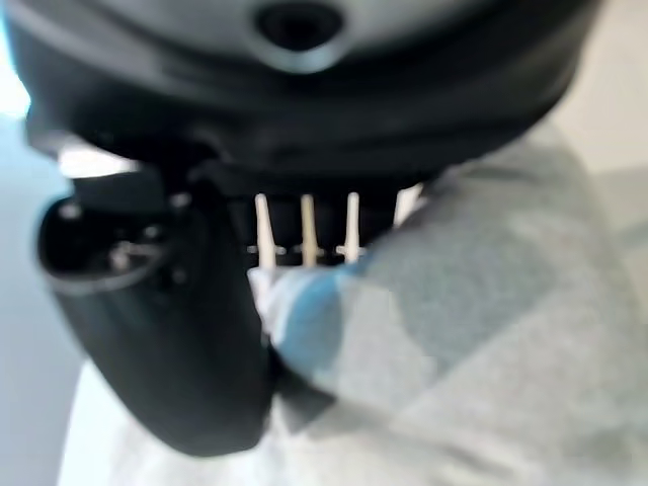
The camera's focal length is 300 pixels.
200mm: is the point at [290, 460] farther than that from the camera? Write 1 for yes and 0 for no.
0
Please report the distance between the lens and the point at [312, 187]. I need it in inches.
Close to 2.8in.
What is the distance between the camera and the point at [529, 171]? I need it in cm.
About 9.2cm.
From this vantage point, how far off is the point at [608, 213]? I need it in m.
The depth is 0.215m.
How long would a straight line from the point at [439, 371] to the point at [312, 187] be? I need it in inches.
Straight line: 2.3in.
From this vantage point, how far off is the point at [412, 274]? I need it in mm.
I'd estimate 87mm.
